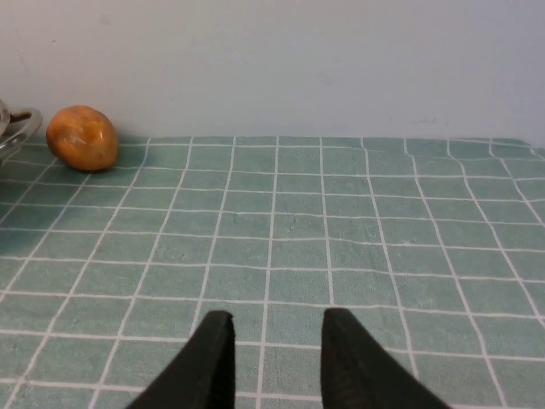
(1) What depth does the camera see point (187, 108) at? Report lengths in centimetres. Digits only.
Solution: 57.1
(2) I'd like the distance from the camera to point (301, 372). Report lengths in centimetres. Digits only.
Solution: 30.6
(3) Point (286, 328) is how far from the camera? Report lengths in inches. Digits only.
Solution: 13.3
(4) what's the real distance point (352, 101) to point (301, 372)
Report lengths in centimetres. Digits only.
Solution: 33.8
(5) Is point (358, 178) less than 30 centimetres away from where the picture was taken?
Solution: No
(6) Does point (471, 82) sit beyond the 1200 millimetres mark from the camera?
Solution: No
